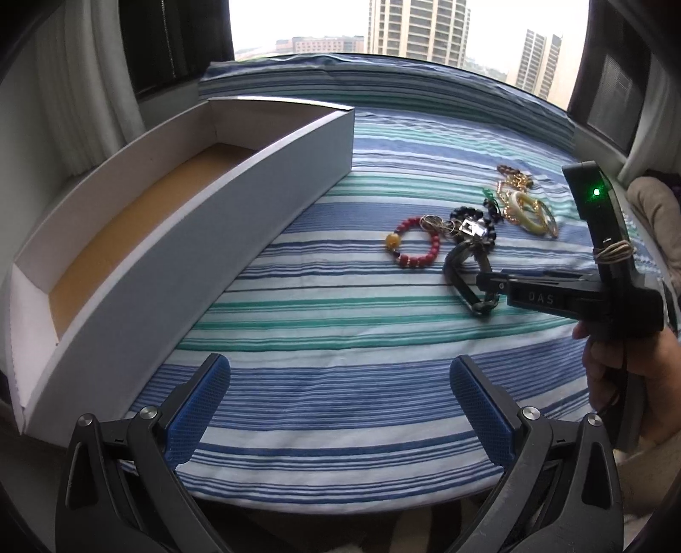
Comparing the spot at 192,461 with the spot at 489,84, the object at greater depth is the spot at 489,84.
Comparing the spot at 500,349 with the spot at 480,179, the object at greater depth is the spot at 480,179.
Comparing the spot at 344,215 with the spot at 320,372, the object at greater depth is the spot at 344,215.
